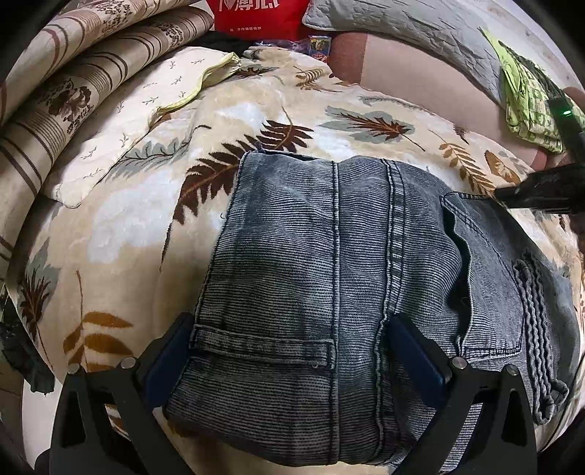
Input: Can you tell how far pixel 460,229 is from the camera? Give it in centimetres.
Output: Around 12.4 centimetres
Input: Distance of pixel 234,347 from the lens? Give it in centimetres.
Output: Around 8.5 centimetres
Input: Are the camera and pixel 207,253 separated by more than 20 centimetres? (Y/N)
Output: N
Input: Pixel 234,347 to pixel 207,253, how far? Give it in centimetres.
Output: Around 5.8 centimetres
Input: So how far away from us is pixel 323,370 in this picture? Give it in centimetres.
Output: Around 8.0 centimetres
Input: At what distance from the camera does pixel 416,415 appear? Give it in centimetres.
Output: Around 6.8 centimetres
